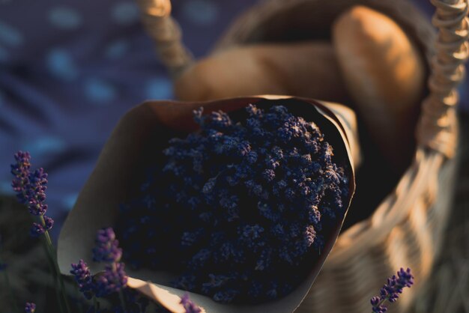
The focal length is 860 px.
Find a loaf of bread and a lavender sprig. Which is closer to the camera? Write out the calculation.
Loaf of bread: at (266, 73), depth ~ 103.3 cm
Lavender sprig: at (83, 278), depth ~ 71.3 cm
Comparison: 71.3 < 103.3
Closer to the camera: lavender sprig
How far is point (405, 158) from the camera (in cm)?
104.0
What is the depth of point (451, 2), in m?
0.84
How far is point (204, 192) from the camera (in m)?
0.78
